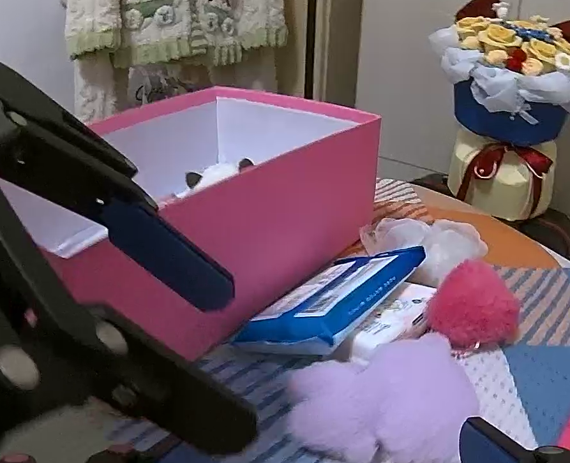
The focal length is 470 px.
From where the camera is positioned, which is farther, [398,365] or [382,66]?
[382,66]

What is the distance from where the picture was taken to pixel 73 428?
24.3 centimetres

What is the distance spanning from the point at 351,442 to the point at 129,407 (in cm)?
15.7

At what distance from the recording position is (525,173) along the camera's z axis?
28.65 inches

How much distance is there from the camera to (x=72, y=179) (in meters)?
0.151

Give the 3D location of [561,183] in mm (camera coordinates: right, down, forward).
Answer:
(569, -123, 877)

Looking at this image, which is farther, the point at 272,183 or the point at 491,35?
the point at 491,35

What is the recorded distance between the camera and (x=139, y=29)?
100.4 centimetres

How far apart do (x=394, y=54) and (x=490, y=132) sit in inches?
15.48

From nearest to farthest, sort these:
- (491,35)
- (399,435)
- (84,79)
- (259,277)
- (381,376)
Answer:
(399,435) < (381,376) < (259,277) < (491,35) < (84,79)

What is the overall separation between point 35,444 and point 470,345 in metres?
0.279

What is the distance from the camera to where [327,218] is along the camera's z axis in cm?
37.2

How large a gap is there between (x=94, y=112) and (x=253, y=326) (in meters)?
0.967

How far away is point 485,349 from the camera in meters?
0.296

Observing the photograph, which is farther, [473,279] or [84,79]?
[84,79]

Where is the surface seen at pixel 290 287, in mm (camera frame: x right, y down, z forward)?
(4, 42, 360)

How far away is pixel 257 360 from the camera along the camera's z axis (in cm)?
29.8

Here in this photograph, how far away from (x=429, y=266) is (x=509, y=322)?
0.071 m

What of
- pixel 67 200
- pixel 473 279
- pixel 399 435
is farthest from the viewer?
pixel 473 279

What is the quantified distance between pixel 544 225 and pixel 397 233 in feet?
1.899

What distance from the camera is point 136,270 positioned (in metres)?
0.239

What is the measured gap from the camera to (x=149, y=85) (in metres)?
1.592

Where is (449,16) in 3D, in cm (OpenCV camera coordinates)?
(33.0, -47.3, 89.9)
